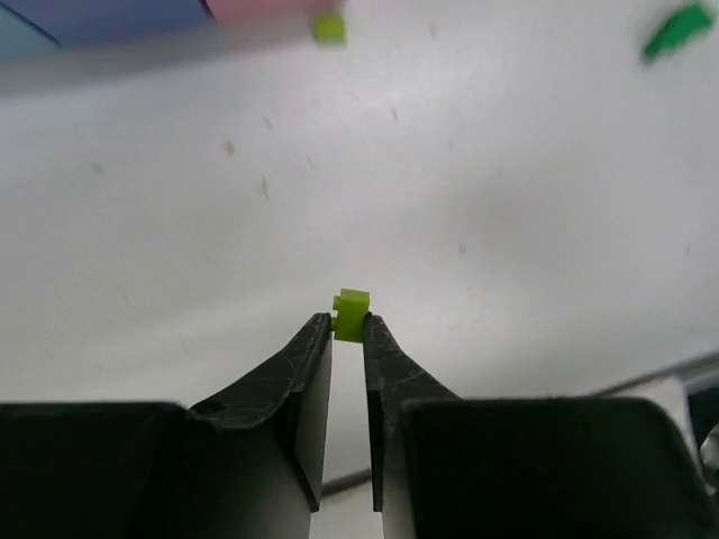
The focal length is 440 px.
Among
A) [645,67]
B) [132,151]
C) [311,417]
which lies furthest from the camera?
[645,67]

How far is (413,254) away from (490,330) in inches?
2.71

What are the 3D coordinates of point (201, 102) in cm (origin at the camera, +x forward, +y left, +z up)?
(23.6, 8.7, 9.4)

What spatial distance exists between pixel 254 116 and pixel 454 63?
0.385ft

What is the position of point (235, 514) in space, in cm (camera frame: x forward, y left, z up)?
(5.3, 1.6, -2.9)

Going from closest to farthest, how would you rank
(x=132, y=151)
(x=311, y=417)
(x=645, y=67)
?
(x=311, y=417), (x=132, y=151), (x=645, y=67)

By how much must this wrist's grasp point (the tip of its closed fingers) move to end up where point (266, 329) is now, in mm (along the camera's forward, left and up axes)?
(107, 50, -15)

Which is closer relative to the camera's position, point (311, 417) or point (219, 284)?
point (311, 417)

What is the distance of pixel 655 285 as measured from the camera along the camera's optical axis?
283 millimetres

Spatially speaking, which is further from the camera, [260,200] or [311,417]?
[260,200]

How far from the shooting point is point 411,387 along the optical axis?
8.3cm

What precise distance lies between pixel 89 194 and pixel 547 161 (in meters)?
0.262

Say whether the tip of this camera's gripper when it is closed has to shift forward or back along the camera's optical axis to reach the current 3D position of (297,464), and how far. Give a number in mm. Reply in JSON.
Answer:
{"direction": "back", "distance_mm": 72}

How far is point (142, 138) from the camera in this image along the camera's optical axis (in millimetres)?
235

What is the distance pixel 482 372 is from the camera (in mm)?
276

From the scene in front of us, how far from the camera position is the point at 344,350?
0.264 m

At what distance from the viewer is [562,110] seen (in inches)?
10.27

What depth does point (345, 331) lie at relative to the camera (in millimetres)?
148

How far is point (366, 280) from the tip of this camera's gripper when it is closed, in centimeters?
11.2

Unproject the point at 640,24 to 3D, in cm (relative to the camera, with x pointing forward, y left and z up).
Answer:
(26.0, -16.6, 15.0)

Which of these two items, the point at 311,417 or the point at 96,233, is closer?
the point at 311,417

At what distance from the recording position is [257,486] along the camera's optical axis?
0.187ft

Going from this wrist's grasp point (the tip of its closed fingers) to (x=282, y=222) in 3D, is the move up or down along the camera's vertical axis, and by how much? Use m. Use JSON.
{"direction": "up", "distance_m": 0.046}

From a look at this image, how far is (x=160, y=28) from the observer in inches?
8.39

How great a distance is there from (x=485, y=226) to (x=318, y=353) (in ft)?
0.604

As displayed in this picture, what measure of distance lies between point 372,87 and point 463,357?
169mm

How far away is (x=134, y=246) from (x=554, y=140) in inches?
9.89
